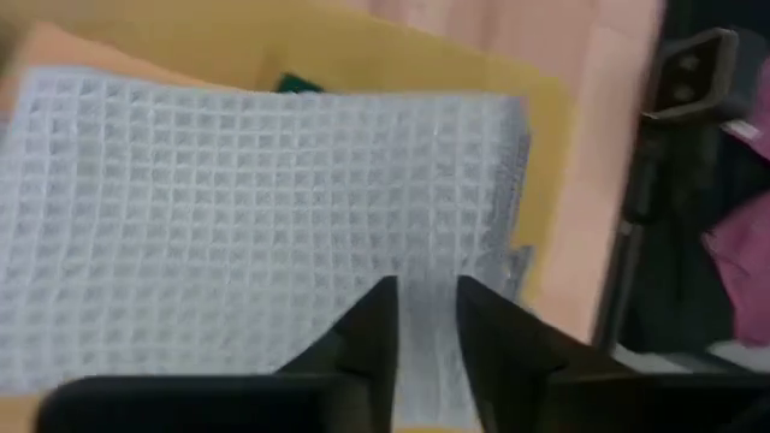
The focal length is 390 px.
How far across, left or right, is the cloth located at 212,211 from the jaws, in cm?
Left: 7.0 centimeters.

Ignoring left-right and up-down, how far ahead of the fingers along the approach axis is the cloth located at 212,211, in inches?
1.1 inches.

